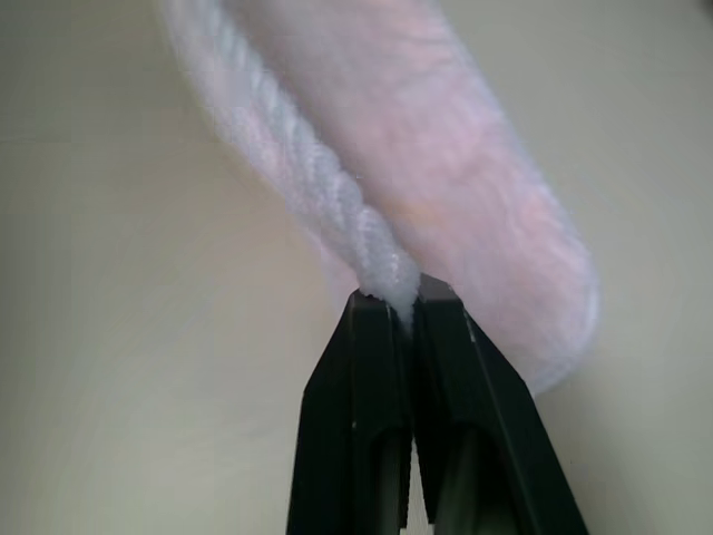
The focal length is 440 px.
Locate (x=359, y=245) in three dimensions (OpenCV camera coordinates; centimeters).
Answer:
(0.2, -0.4, 8.7)

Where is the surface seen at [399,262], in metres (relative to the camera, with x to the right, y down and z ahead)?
(0.009, -0.001, 0.084)

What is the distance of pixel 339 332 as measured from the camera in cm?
7.6

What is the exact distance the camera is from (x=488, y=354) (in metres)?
0.068

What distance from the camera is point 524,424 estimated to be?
2.40 inches

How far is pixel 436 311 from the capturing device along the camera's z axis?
73 millimetres

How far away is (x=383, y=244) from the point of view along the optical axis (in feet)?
0.284

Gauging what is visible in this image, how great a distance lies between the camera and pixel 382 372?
0.211 feet

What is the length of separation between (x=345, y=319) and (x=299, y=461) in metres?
0.026

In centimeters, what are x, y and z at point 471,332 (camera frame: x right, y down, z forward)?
(1.9, 1.0, 7.0)

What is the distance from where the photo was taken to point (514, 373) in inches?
2.59

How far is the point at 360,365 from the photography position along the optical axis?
0.215 ft

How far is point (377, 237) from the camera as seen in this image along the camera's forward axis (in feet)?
0.286
